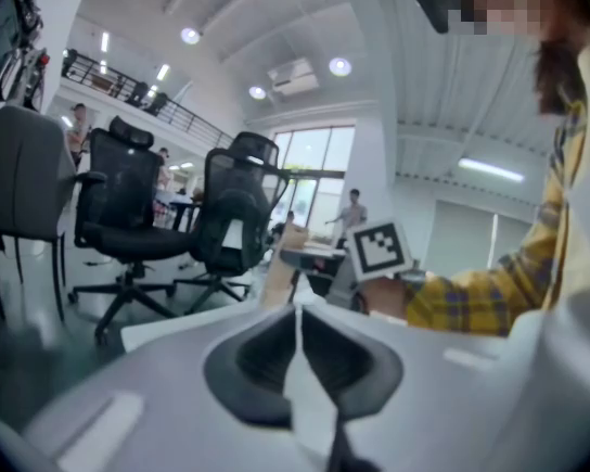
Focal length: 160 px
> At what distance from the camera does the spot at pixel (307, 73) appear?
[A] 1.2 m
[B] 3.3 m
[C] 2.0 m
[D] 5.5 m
B
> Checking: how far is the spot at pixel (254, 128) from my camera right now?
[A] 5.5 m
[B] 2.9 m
A
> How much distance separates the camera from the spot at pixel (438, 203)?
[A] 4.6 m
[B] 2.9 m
B
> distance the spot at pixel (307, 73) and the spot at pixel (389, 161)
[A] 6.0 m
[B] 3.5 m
B
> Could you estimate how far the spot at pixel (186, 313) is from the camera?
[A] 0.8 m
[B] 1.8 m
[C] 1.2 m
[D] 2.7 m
A
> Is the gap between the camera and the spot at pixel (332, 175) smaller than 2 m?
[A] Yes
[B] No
B
